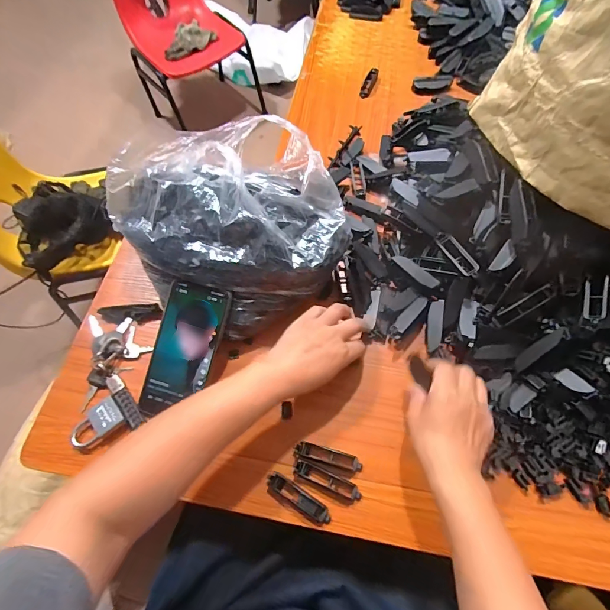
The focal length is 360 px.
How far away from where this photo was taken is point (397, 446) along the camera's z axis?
0.415 metres

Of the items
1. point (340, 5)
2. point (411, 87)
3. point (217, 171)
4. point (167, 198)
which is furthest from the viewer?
point (340, 5)

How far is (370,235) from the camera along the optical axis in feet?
1.730

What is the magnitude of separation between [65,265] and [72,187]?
31.2 cm

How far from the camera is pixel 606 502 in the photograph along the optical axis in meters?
0.377

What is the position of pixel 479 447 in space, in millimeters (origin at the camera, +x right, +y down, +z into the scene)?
(161, 131, 333)

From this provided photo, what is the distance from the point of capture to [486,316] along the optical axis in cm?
41.8

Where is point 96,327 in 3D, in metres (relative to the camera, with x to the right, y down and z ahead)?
(-0.291, 0.031, 0.503)

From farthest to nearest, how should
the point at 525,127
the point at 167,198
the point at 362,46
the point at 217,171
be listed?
the point at 362,46, the point at 217,171, the point at 167,198, the point at 525,127

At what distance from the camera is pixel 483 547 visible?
286 millimetres

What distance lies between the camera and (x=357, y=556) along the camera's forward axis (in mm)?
457

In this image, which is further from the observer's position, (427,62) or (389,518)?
(427,62)

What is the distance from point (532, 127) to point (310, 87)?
49.3 cm

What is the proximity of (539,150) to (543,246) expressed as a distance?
10.3 centimetres

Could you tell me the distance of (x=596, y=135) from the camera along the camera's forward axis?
1.055ft

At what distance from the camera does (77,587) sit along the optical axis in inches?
8.76

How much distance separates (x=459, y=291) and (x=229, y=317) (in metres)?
0.284

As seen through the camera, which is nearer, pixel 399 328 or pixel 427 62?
pixel 399 328

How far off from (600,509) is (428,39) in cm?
87.0

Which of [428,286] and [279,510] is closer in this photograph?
[279,510]

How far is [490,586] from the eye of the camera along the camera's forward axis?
273mm

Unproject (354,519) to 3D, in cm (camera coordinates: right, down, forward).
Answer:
(5.3, 22.9, 38.6)

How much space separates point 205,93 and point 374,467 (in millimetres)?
1930
